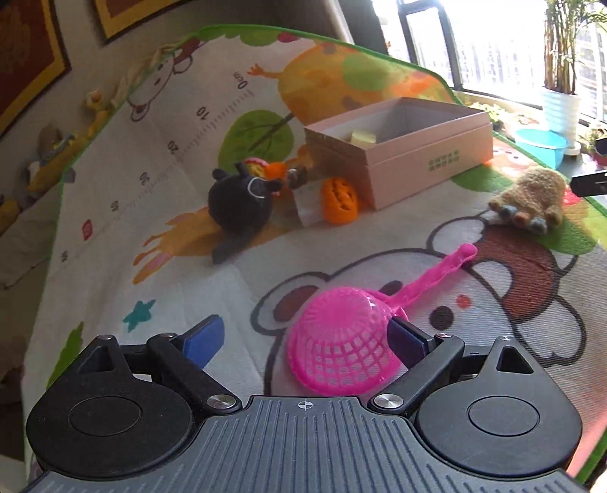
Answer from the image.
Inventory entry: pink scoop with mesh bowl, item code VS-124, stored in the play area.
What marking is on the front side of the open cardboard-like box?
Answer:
Small green printed characters
How far does the camera sit from the spot at pixel <480, 198> (cm)?
Answer:
25 centimetres
How far does the cartoon-printed play mat at <114, 235> sit from the spot at pixel <290, 198> (cm)?
Answer:
42 centimetres
What is the distance between the camera and the spot at pixel <462, 99> (cm)?
Answer:
205 centimetres
Compute the depth of the cartoon-printed play mat at <114, 235> in camera coordinates. [cm]
Answer:
52 centimetres
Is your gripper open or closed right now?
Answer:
The gripper is open, with its two fingers apart.
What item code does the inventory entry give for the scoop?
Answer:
The item code is VS-124.
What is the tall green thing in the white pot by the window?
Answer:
It is a potted plant.
